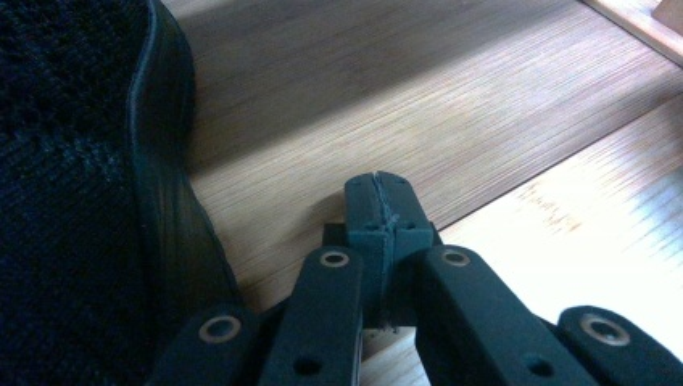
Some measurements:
(1) Could you estimate how far pixel (393, 66) is from the camera?
Solution: About 14.7 centimeters.
(2) Find the depth of pixel (384, 172).
Solution: It's roughly 9.8 centimeters from the lens.
(3) Need depth of pixel (463, 66) from the camera.
Solution: The camera is 14.4 centimeters from pixel (463, 66).
(4) If I'm looking through this camera, how far away is pixel (184, 299)?
Solution: 8.6 centimeters.
(5) I want to know how far pixel (348, 163) is from the camera.
Solution: 12.7 centimeters or so.
(6) Estimate the real-world distance between pixel (463, 66) and pixel (184, 299).
Solution: Roughly 13.3 centimeters in a straight line.
(7) which is nearer, pixel (295, 124) or pixel (244, 320)
Solution: That's pixel (244, 320).
